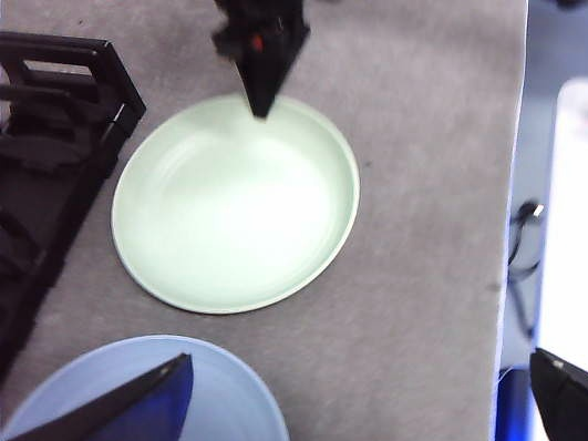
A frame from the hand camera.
**Looking at the picture, what's the actual width of the green plate?**
~20.8 cm.

